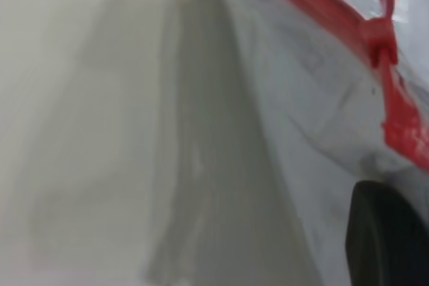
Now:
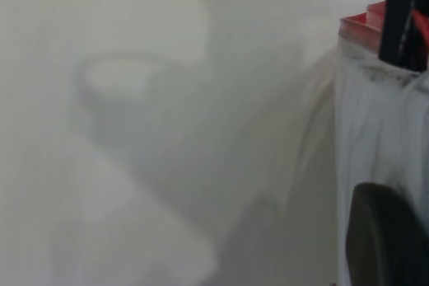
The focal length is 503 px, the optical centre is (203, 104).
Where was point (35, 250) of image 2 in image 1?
out of view
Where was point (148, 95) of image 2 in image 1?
out of view
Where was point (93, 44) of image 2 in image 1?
out of view
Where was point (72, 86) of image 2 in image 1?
out of view
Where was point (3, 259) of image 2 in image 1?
out of view
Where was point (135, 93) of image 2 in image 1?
out of view
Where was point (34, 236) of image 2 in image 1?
out of view
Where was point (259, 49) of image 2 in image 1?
out of view
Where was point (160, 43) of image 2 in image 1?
out of view
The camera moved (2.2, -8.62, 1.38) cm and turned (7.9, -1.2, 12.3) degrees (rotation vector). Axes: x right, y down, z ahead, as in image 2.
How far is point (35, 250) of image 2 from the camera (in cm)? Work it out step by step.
Same point in image 1: out of view, so can't triangulate
Estimated depth ~ 23.7 cm
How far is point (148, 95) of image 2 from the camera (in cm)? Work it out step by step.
Same point in image 1: out of view, so can't triangulate
Estimated depth ~ 30.0 cm
